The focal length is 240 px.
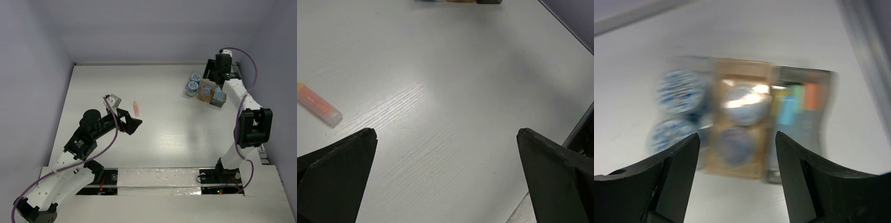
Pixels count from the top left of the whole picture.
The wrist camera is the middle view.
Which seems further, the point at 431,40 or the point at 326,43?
the point at 431,40

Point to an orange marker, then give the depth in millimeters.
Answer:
(312, 102), 359 millimeters

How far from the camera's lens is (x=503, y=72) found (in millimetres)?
521

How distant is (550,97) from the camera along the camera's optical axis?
538mm

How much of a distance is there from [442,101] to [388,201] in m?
0.191

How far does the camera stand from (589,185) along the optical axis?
7.1cm

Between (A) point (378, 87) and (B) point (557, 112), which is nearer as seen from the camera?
(A) point (378, 87)

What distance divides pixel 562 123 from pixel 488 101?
7.17 inches

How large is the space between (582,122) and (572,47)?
233 millimetres

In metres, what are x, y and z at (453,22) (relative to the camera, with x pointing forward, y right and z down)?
(0.538, 0.020, -0.202)

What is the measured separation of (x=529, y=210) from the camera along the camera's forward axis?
409mm

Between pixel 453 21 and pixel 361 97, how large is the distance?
27.9 cm

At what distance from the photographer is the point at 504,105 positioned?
1.592 ft

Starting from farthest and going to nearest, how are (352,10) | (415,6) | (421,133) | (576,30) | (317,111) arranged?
1. (576,30)
2. (415,6)
3. (352,10)
4. (421,133)
5. (317,111)

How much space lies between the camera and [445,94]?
45.0cm

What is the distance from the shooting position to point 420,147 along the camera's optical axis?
39.4cm

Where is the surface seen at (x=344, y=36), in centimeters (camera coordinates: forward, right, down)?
(43.4, -18.2, -13.4)

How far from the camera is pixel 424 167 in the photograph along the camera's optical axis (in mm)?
382
